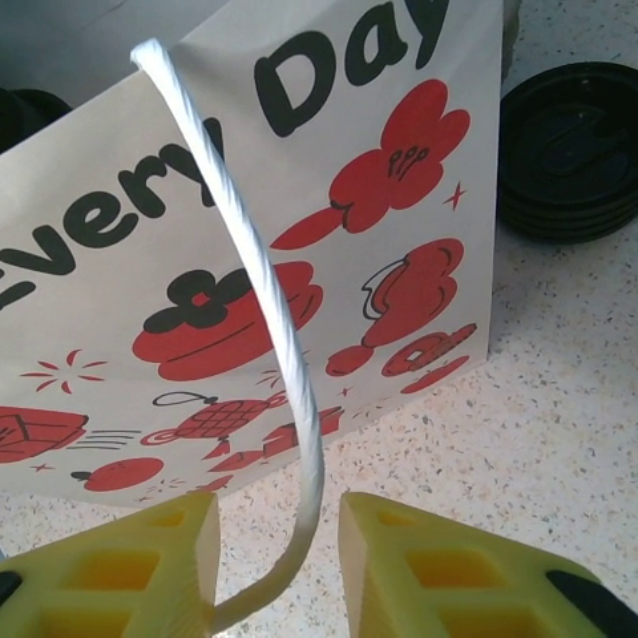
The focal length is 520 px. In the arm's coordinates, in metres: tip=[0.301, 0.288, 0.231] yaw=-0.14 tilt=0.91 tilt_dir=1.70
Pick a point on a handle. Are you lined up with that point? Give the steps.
Handle: at (281, 332)
Going straight down, the gripper lands at: (278, 517)
Gap right in the image ~ 0.008 m
Gap up in the image ~ 0.026 m
Image right, in the arm's axes = (cos(yaw), sin(yaw)) = (cos(-0.14), sin(-0.14)) = (0.990, -0.140)
Image up, in the arm's axes = (-sin(yaw), cos(yaw)) = (0.140, 0.990)
Move = gap right * image right + gap up * image up = 0.008 * (0.990, -0.140) + 0.026 * (0.140, 0.990) = (0.012, 0.025) m
Goal = tip + move = (0.301, 0.288) + (0.012, 0.025) = (0.313, 0.313) m
Distance to move = sqrt(0.012**2 + 0.025**2) = 0.028 m
Lined up (within 0.02 m)? 0.028 >= 0.02, so no
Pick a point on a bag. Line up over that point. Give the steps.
Bag: at (402, 266)
Going straight down, the gripper lands at: (278, 517)
Gap right in the image ~ 0.023 m
Gap up in the image ~ 0.079 m
Image right, in the arm's axes = (cos(yaw), sin(yaw)) = (cos(-0.14), sin(-0.14)) = (0.990, -0.140)
Image up, in the arm's axes = (-sin(yaw), cos(yaw)) = (0.140, 0.990)
Move = gap right * image right + gap up * image up = 0.023 * (0.990, -0.140) + 0.079 * (0.140, 0.990) = (0.034, 0.075) m
Goal = tip + move = (0.301, 0.288) + (0.034, 0.075) = (0.335, 0.363) m
Distance to move = sqrt(0.034**2 + 0.075**2) = 0.082 m
Lined up before the move (within 0.02 m)? 0.082 >= 0.02, so no
